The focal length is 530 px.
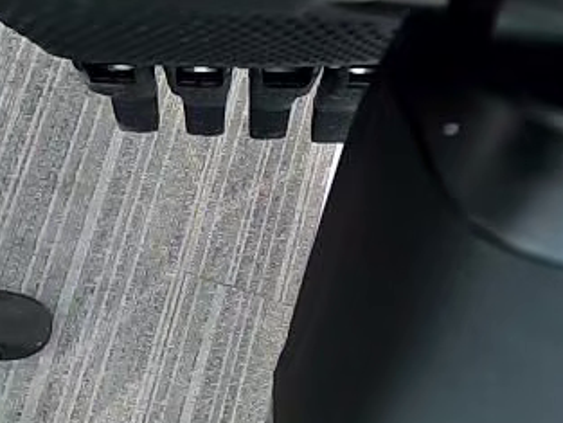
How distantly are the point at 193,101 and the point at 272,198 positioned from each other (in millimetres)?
522

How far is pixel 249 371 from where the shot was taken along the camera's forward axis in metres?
0.618

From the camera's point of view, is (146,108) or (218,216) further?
(218,216)

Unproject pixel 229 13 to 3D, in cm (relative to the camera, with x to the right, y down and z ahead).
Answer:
(-0.6, -2.4, 6.4)

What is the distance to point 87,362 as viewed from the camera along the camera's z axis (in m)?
0.543

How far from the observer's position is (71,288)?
54.4cm

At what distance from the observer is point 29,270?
53.0 cm

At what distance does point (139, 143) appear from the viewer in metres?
0.593

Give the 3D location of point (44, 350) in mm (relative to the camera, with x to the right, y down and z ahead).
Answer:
(-244, 142, 527)

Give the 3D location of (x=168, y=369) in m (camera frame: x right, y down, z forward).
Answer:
(-0.125, 0.175, 0.579)

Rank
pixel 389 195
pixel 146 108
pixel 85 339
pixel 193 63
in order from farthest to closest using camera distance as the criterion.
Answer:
pixel 85 339 → pixel 146 108 → pixel 193 63 → pixel 389 195

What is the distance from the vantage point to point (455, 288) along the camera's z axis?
0.142 feet

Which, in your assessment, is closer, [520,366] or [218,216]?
[520,366]

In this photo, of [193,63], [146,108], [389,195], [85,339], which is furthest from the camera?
[85,339]

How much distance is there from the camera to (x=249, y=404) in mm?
614

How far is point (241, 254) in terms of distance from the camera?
631 millimetres

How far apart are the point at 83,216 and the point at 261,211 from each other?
20.9 centimetres

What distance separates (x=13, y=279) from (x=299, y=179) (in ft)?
1.150

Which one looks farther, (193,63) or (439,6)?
(193,63)

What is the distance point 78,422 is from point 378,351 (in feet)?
1.869

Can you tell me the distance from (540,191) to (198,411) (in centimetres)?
60.1

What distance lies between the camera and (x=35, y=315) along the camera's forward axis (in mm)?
510

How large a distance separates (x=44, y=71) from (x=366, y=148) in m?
0.592
